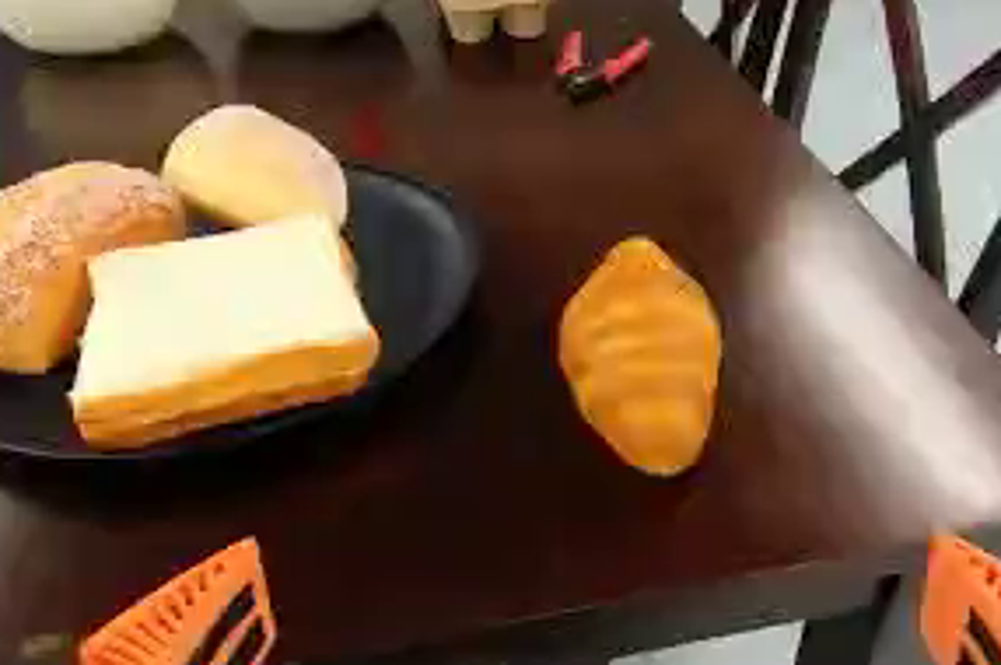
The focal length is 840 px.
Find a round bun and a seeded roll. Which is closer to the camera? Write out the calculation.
Round bun: pixel (257, 166), depth ≈ 42.6 cm
Seeded roll: pixel (22, 264), depth ≈ 36.4 cm
Compare the depths: 36.4 < 42.6
Closer to the camera: seeded roll
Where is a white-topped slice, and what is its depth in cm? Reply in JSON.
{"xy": [222, 313], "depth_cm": 34.4}
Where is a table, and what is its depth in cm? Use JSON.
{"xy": [845, 372], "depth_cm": 38.3}
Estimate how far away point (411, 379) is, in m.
0.380
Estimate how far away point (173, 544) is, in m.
0.310
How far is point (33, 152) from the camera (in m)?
0.565
